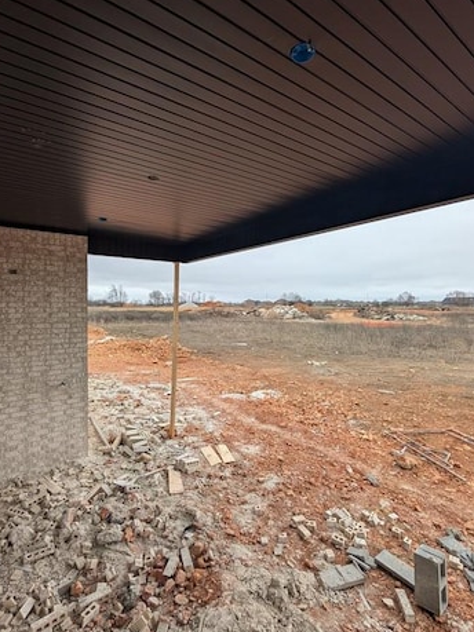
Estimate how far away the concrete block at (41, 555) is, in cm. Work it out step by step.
Opposite edges: (23, 561), (55, 548)
Real span ≈ 33.3 cm
Apparent span = √((55 - 23)² + (561 - 548)²) = 35 px
Focal length ≈ 340 px
Distance from the camera = focal length · real span / apparent span = 340 · 33.3 / 35 = 323.5 cm
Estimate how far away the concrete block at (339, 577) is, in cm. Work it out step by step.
Opposite edges: (319, 579), (365, 575)
Real span ≈ 40.2 cm
Apparent span = √((365 - 319)² + (579 - 575)²) = 46 px
Distance from the camera = focal length · real span / apparent span = 340 · 40.2 / 46 = 297.1 cm
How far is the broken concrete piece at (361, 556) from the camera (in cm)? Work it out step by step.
Opposite edges: (347, 549), (375, 566)
Real span ≈ 31.8 cm
Apparent span = √((375 - 347)² + (566 - 549)²) = 33 px
Distance from the camera = focal length · real span / apparent span = 340 · 31.8 / 33 = 327.6 cm
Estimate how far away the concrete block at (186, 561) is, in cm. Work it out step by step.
Opposite edges: (183, 547), (190, 572)
Real span ≈ 24.8 cm
Apparent span = √((190 - 183)² + (572 - 547)²) = 26 px
Distance from the camera = focal length · real span / apparent span = 340 · 24.8 / 26 = 324.3 cm
